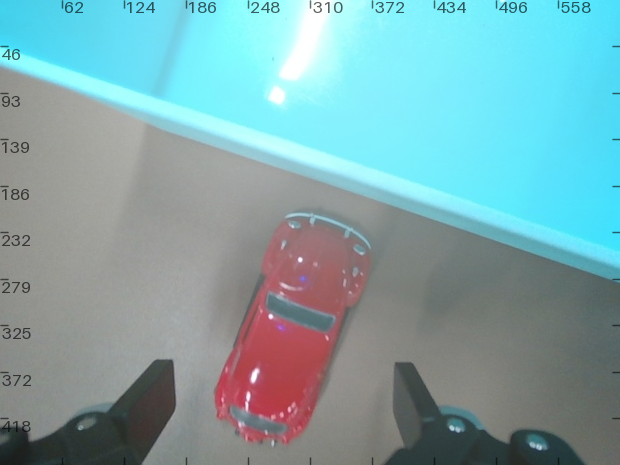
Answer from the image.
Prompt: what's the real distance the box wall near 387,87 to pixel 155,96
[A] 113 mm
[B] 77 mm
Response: A

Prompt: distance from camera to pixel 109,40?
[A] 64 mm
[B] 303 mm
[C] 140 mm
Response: C

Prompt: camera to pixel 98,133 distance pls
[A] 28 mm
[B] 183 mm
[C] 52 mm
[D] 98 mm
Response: B

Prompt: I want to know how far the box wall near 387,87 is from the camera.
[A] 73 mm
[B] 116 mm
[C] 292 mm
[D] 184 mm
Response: D

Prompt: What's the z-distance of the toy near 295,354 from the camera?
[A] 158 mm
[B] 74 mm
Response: A

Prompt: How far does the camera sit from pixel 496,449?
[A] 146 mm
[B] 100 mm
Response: B

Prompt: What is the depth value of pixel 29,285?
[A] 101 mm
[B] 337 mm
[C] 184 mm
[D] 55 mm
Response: C

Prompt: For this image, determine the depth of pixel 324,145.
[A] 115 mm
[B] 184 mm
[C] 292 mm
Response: B

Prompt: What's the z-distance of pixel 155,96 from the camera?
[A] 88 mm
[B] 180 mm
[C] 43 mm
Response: B

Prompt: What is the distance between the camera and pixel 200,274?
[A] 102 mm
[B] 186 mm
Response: B

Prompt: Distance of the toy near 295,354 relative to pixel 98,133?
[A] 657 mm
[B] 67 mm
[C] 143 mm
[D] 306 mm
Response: C

